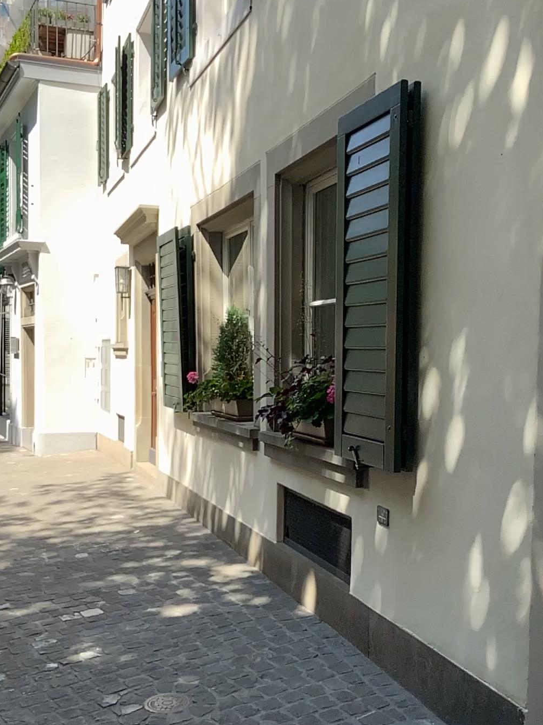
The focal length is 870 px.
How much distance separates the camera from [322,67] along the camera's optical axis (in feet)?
14.5

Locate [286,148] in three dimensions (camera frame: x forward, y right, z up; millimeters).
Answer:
(4884, 84, 1187)

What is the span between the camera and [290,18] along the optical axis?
16.1 feet

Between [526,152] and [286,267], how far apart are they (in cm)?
234

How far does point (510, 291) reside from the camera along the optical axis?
9.37 ft

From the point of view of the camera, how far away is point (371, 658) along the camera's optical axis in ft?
12.4

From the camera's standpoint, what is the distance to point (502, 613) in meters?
2.89

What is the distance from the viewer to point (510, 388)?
2.86m

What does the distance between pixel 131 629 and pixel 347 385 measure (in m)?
1.66

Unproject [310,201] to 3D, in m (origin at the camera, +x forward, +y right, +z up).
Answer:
(4.73, 0.21, 0.87)

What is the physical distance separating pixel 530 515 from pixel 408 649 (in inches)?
38.4

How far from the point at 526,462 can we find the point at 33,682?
2280 mm

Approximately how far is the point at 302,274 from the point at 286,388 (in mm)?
640

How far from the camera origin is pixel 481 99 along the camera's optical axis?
3.02m

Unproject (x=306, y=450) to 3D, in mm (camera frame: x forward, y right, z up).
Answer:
(4527, 184, -458)

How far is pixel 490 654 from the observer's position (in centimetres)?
292

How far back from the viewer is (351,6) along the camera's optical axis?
4093 millimetres
